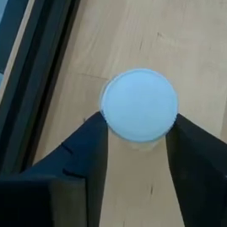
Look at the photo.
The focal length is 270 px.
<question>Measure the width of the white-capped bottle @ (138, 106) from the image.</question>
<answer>1.1 inches.</answer>
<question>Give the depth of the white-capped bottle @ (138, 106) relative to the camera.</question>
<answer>3.8 inches.</answer>
